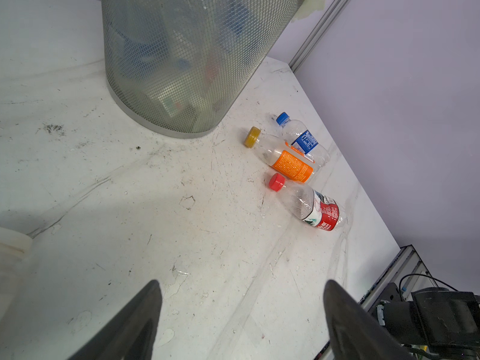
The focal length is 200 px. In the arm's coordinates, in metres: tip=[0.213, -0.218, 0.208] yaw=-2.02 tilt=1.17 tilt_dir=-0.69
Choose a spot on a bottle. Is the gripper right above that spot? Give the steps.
Bottle: at (310, 206)
Where the gripper would land: (157, 321)
Gap right in the image: about 0.230 m
Gap up in the image: about 0.173 m
Image right, in the arm's axes = (cos(yaw), sin(yaw)) = (cos(-2.02), sin(-2.02)) = (-0.434, -0.901)
Image up, in the arm's axes = (-sin(yaw), cos(yaw)) = (0.901, -0.434)
Move = gap right * image right + gap up * image up = 0.230 * (-0.434, -0.901) + 0.173 * (0.901, -0.434) = (0.056, -0.282) m
Target = tip + move = (0.213, -0.218) + (0.056, -0.282) = (0.269, -0.500) m
Length of the move = sqrt(0.056^2 + (-0.282)^2) = 0.288 m
Lined up (within 0.02 m)? 0.288 >= 0.02, so no
